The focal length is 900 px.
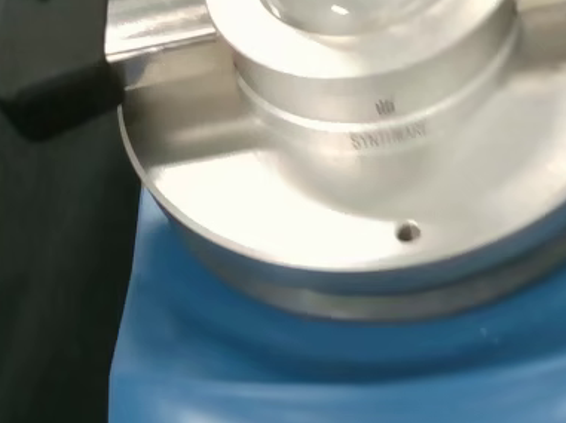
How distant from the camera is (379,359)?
252 mm

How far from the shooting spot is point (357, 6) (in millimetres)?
217

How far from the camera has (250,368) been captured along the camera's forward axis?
0.260 meters

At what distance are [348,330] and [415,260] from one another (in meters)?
0.036

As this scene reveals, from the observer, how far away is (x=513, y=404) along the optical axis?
0.236 metres

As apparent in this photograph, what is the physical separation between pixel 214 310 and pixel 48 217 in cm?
10.6

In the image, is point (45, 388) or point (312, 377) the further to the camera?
point (45, 388)

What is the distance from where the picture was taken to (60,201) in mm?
351

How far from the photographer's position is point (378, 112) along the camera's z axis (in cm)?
22.5

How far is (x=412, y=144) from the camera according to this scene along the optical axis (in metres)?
0.234

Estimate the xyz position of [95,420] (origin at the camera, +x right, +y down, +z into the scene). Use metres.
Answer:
(-0.059, 0.067, 0.295)

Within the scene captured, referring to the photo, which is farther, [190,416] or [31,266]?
[31,266]

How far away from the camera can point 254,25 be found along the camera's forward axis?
0.230 meters

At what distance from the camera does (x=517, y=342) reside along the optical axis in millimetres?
246

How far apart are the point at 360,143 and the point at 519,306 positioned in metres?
0.065

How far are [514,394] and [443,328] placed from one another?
2.7 cm

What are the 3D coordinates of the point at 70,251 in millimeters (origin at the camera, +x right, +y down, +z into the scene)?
(-76, 15, 336)

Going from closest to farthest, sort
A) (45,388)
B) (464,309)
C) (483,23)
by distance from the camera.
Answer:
(483,23) → (464,309) → (45,388)

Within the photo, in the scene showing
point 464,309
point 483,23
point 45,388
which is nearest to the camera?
point 483,23

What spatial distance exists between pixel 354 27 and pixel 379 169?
40 millimetres

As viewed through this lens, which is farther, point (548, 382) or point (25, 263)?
point (25, 263)

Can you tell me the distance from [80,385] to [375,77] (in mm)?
152

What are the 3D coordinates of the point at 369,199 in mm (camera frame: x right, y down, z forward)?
(23, -3, 242)
